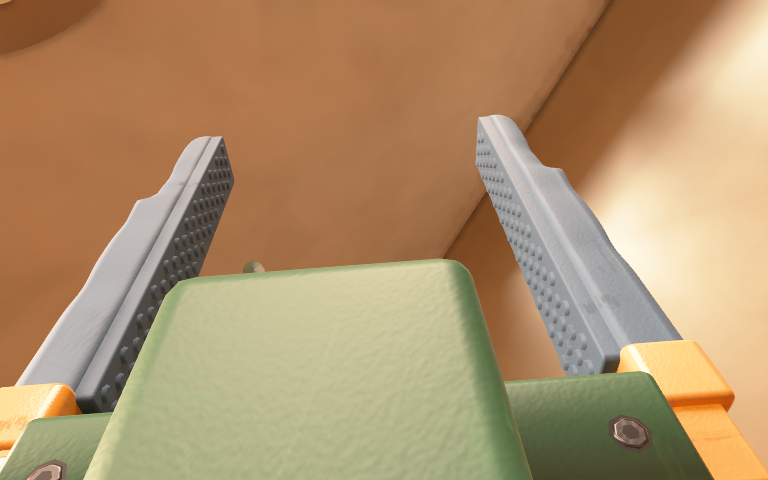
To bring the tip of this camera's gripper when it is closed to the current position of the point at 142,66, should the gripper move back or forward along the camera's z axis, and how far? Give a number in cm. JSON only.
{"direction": "forward", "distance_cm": 123.6}

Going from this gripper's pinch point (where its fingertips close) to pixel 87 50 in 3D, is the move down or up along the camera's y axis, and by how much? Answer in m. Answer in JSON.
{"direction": "up", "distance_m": 0.458}

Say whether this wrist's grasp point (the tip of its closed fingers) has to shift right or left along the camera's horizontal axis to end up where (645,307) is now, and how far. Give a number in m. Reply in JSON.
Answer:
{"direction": "right", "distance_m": 0.056}

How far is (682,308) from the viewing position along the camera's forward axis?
2.351m

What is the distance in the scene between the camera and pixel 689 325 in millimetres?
2335

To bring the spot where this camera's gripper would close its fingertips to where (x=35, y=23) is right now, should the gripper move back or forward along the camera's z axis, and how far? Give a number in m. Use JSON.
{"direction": "forward", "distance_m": 0.991}

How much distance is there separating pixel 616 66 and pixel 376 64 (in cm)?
133.3

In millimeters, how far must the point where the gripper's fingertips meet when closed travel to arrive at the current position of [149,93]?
1515

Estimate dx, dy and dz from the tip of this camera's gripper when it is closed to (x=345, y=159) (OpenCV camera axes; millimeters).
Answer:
(-154, -313, 1978)

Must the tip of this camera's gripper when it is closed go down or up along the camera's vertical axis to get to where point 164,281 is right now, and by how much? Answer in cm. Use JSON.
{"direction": "down", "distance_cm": 3.9}

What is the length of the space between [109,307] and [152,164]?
1700 mm

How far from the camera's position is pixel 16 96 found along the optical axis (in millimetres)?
1273

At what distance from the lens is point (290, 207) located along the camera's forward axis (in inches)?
84.49

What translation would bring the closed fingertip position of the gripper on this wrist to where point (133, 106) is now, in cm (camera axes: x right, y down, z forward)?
(-71.7, -35.8, 129.7)

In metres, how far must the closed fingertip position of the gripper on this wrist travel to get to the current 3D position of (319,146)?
1.886

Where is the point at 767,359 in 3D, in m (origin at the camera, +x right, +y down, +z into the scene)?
(1.624, 0.506, 2.134)

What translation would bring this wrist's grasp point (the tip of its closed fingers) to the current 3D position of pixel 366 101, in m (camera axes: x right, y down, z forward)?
(-0.059, -0.517, 1.822)

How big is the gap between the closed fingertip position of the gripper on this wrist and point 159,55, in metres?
1.471

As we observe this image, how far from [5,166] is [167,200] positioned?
5.217 feet

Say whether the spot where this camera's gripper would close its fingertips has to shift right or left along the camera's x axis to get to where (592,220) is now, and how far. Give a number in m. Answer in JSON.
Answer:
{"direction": "right", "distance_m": 0.056}
